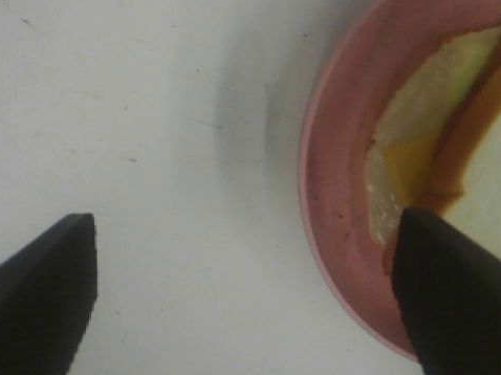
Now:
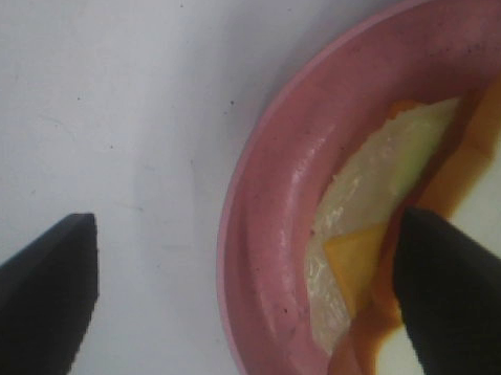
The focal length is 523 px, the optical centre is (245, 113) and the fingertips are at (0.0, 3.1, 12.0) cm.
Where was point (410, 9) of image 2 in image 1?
out of view
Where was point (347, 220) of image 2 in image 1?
[404, 129]
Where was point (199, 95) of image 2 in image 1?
[277, 28]
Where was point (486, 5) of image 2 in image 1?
out of view
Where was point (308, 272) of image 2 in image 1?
[368, 177]
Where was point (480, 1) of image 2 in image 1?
out of view
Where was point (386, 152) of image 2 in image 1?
[440, 72]
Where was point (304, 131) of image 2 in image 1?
[369, 59]
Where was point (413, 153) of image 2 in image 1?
[464, 71]
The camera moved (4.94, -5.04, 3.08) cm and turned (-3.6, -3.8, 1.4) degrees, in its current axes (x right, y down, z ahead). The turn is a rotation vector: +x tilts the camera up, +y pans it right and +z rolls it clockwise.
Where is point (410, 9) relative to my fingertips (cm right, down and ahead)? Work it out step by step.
Match in image 1: out of view, so can't triangulate
Estimated depth: about 18.5 cm
Right of the camera = (x - centre x) * depth / focal length = (410 - 245) * 18.5 / 523 = 5.8 cm
Down from the camera = (y - centre y) * depth / focal length = (9 - 113) * 18.5 / 523 = -3.7 cm
Offset = (right, down, depth) - fingertips = (5.8, -3.7, 18.5) - (0.0, 3.1, 12.0) = (5.8, -6.8, 6.5) cm
Between the fingers? no
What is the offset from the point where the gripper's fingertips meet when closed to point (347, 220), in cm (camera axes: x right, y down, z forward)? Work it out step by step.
Match in image 1: (404, 129)
Lens distortion: small
Corrected for the turn = (404, 129) rotated by (3.6, 3.8, -1.4) degrees = (443, 92)
Parallax in y = 92 - 220 = -128 px
Pixels from centre = 92 - 113 = -21 px
Depth = (focal length * move down - pixels from centre * move ahead) / parallax = (523 * (-5.04) - (-21) * 3.08) / (-128) = (-2635.92 - (-64.68)) / (-128) = -2571.24 / (-128) = 20.1 cm
Right of the camera = (x - centre x) * depth / focal length = (347 - 245) * 20.1 / 523 = 3.9 cm
Down from the camera = (y - centre y) * depth / focal length = (220 - 113) * 20.1 / 523 = 4.1 cm
Offset = (right, down, depth) - fingertips = (3.9, 4.1, 20.1) - (0.0, 3.1, 12.0) = (3.9, 1.0, 8.1) cm
Between the fingers? no
